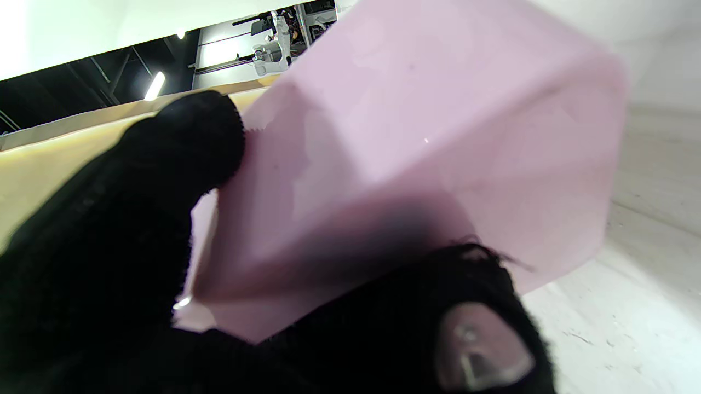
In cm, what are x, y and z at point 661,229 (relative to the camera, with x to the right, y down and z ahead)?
(15.0, 1.3, 14.0)

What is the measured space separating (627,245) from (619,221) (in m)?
0.01

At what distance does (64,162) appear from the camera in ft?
2.81

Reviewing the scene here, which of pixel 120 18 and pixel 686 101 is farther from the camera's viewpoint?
pixel 120 18

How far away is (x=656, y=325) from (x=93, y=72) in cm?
485.2

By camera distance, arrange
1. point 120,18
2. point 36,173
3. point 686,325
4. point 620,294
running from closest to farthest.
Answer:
point 686,325, point 620,294, point 36,173, point 120,18

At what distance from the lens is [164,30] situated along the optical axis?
1.07 metres

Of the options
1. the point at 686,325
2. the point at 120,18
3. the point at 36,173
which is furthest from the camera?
the point at 120,18

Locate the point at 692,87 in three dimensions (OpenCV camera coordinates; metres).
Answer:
(0.135, -0.045, 0.113)

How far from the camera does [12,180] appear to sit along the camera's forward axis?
0.82 metres

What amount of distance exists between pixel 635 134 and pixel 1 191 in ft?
4.11

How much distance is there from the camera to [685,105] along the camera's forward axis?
0.12 metres

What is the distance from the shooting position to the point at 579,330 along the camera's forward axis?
21.6 centimetres

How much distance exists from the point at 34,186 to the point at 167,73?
3.71m

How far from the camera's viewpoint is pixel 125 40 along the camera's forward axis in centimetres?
107.3

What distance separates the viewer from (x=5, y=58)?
1.01 m

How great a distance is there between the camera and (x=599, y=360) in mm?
203

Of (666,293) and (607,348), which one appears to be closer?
(666,293)

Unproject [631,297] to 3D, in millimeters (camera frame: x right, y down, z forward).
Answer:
(160, 54, 165)

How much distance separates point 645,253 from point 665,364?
0.06m

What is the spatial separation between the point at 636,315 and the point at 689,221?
0.225 feet

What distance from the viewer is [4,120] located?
8.037 ft
